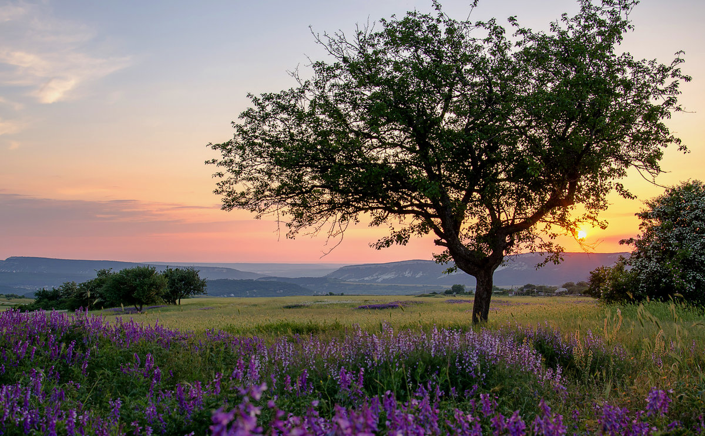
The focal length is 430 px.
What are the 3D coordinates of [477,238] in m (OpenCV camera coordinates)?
(4.17, 0.69, 14.24)

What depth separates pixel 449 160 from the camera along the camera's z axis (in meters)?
13.6

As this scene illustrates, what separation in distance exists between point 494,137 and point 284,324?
8440 millimetres

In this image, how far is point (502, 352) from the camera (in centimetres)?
632

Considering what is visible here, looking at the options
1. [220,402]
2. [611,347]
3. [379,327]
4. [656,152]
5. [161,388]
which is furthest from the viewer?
[656,152]

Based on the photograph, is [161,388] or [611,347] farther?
[611,347]

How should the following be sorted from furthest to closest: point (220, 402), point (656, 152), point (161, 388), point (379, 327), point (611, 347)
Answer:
1. point (656, 152)
2. point (379, 327)
3. point (611, 347)
4. point (161, 388)
5. point (220, 402)

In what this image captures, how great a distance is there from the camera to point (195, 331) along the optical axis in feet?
36.7

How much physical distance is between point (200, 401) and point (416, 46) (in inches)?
525

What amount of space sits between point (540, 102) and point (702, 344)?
6945mm

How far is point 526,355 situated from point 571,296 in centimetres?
5154

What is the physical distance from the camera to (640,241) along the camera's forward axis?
70.8ft

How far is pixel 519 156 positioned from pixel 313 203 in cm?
671

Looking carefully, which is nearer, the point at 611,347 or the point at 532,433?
the point at 532,433

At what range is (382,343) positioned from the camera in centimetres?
653

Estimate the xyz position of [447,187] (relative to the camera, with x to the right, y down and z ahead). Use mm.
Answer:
(3182, -1015, 14383)

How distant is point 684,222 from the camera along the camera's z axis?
19453mm

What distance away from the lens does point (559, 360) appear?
775cm

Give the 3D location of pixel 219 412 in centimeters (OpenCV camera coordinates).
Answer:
(-49, 72, 158)

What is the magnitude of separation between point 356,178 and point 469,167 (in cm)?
404

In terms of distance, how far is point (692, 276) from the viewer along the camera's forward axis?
59.1 feet

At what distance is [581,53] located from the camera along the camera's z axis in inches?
520

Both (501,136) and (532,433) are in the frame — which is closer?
(532,433)
